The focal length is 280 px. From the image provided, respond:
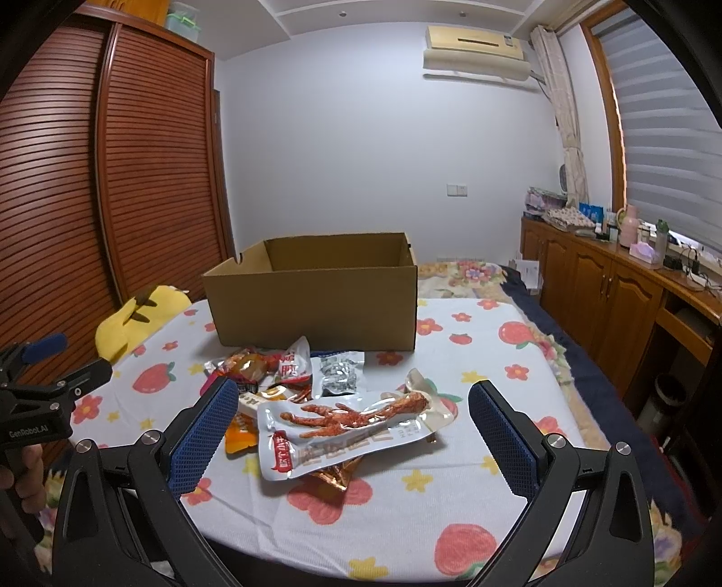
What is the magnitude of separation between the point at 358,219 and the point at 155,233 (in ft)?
5.240

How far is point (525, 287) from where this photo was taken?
3.981 ft

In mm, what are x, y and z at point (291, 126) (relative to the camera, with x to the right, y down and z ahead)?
(-504, -1397, 1901)

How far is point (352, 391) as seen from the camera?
0.272 meters

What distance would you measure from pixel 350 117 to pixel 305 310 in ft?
6.723

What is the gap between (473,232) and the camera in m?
2.095

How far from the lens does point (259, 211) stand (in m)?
2.228

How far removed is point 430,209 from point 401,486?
2.147 meters

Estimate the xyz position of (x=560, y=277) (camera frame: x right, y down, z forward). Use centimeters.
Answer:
(134.8, -13.9, 144.4)

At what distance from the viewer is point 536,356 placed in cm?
32.4

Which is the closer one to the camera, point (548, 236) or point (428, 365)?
point (428, 365)

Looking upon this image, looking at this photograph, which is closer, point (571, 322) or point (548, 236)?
point (571, 322)

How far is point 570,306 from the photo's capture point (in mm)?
1329

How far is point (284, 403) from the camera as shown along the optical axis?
233 millimetres

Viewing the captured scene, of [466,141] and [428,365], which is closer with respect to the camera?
[428,365]

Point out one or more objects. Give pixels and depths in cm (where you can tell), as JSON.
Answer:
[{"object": "clear chicken-foot packet", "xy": [352, 429]}, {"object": "silver packet", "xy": [339, 373], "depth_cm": 28.9}, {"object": "open cardboard box", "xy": [316, 303], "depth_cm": 35.6}, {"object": "patterned bed", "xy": [469, 271], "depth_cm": 138.2}]

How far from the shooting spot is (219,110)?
5.999 feet

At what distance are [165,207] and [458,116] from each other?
207.5 cm
